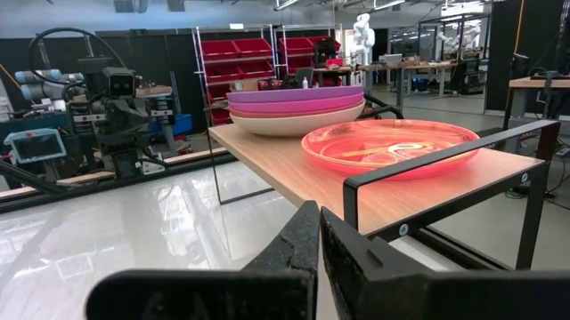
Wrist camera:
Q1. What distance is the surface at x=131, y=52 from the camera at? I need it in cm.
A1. 366.0 centimetres or so.

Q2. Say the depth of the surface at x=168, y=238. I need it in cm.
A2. About 44.1 centimetres.

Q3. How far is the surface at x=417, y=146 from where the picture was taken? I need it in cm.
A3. 27.5 centimetres or so.

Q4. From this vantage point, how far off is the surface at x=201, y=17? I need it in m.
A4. Depth: 4.384 metres.

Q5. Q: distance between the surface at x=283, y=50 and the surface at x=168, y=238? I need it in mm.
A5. 4184 millimetres

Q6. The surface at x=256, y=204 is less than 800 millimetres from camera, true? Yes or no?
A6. yes

